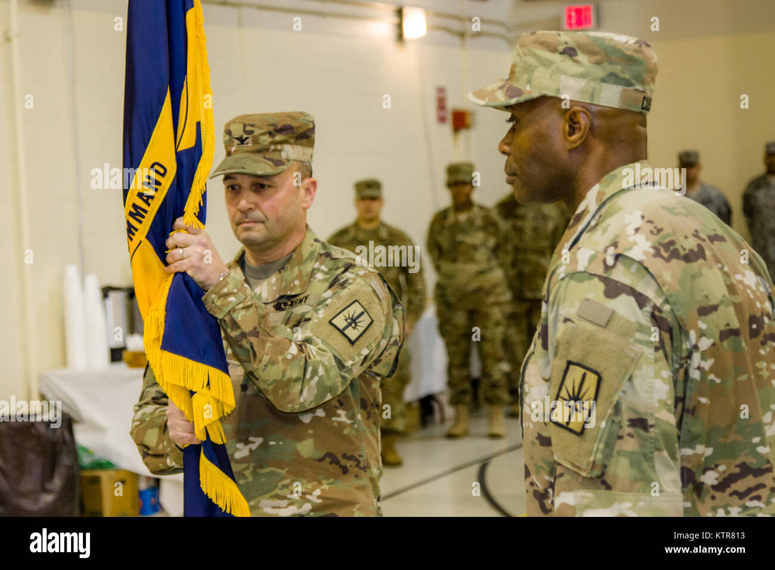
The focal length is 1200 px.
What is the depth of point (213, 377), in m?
1.853
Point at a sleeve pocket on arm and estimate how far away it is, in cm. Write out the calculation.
Pixel: (588, 395)
Opposite edges: (579, 474), (594, 327)
Apparent span = sqrt((594 - 579)**2 + (474 - 327)**2) = 148 px
True span ~ 19.0 cm
Depth = focal length * true span / apparent span = 1200 * 19.0 / 148 = 154.1 cm
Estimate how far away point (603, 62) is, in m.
1.630
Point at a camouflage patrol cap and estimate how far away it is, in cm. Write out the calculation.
Pixel: (576, 71)
Opposite edges: (468, 94), (656, 66)
Apparent span = sqrt((656 - 468)**2 + (94 - 66)**2) = 190 px
True span ~ 26.0 cm
Depth = focal length * true span / apparent span = 1200 * 26.0 / 190 = 164.2 cm
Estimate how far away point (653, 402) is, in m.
1.524
